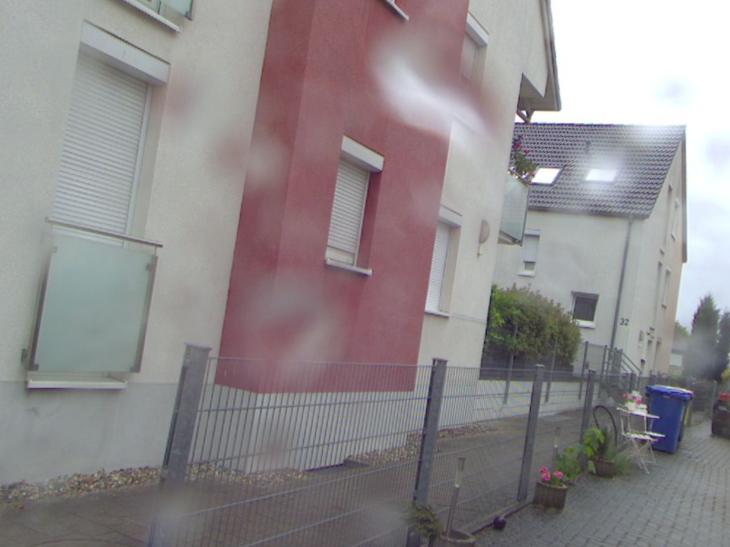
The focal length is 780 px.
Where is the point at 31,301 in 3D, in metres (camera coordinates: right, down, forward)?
(-2.35, 0.19, 5.61)

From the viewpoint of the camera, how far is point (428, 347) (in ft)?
37.4

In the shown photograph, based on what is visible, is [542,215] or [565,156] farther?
[565,156]

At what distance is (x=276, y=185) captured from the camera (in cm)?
731

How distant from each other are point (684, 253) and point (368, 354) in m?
27.7

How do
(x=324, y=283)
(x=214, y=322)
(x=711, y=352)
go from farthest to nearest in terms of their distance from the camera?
(x=711, y=352), (x=324, y=283), (x=214, y=322)

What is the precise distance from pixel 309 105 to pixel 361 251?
6.24 ft

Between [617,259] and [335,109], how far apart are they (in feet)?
62.6

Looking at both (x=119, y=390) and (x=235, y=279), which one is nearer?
(x=119, y=390)

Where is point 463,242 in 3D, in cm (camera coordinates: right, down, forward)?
(154, -47, 1214)

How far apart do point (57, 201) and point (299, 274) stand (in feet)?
7.84

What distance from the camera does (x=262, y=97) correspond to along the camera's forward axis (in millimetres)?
7491

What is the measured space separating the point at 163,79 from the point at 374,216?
9.78ft

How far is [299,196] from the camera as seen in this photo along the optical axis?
7.37 meters

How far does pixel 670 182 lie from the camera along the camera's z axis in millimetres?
27997

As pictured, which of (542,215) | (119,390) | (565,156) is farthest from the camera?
(565,156)

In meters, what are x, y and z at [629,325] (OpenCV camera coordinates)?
(8.45, 1.60, 24.37)

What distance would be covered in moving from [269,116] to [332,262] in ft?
4.95

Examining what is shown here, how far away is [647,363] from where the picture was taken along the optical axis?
93.6 ft

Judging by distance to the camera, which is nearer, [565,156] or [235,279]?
[235,279]

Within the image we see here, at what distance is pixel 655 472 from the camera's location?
10.4 m

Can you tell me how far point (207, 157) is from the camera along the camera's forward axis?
7.01 m

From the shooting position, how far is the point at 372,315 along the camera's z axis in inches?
346
